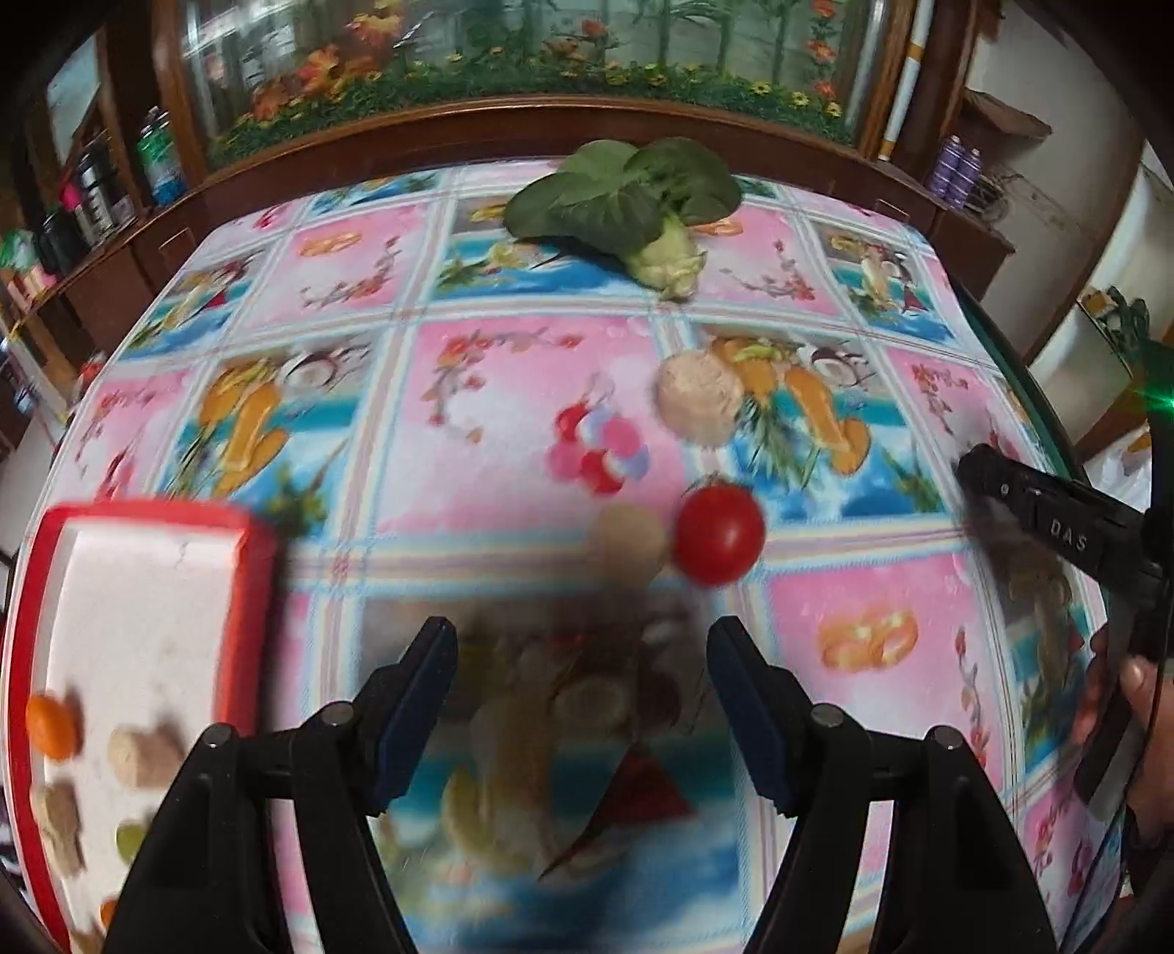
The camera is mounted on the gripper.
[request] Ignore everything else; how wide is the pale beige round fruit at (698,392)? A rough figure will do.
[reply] 3 cm
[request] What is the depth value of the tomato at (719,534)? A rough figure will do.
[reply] 13 cm
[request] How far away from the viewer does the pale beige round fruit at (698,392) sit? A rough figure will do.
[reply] 16 cm
